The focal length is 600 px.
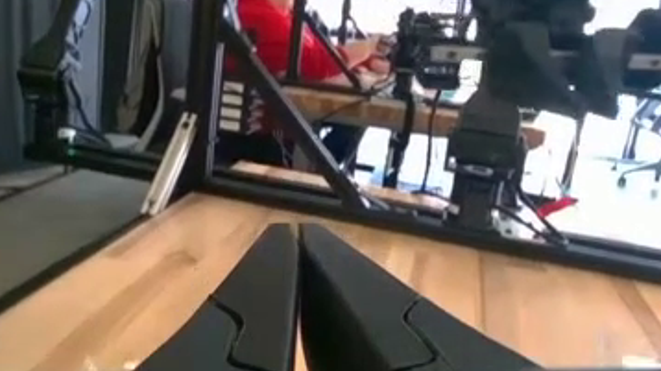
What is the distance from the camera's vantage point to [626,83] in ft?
1.499

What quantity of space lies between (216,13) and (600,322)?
0.532 metres

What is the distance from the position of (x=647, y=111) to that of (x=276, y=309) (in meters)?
4.162

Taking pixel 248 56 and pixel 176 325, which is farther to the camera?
pixel 248 56

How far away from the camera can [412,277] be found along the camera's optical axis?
2.098ft

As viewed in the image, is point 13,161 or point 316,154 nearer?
point 316,154

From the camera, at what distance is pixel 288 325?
0.226 feet

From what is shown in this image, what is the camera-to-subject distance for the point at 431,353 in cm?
6.5

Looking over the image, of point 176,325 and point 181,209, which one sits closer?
point 176,325

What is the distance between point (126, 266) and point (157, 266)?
3.0 centimetres

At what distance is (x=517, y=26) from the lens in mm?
447

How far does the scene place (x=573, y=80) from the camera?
17.60 inches

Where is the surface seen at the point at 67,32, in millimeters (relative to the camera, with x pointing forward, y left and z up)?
(776, 363, 211)

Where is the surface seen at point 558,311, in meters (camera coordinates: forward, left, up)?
(0.616, -0.215, -0.119)

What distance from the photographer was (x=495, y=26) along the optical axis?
0.468 m

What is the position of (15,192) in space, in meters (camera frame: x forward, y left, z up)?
(2.862, 1.598, -0.041)

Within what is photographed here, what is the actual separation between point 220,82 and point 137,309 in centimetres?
36.5

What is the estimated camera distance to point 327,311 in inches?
3.37

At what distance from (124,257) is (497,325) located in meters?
0.355

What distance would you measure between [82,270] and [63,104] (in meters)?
0.371

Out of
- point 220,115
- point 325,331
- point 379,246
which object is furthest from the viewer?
point 220,115

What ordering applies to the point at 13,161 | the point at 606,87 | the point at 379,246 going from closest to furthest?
the point at 606,87 → the point at 379,246 → the point at 13,161

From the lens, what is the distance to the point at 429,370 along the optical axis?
6.1 centimetres
